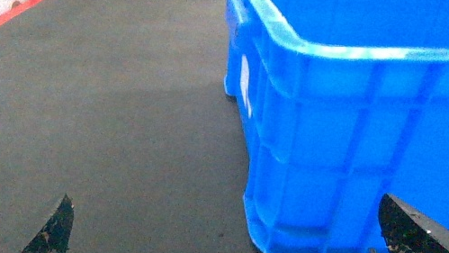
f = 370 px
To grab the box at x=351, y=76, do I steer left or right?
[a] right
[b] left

a

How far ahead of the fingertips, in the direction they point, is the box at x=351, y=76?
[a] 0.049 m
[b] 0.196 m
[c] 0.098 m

c

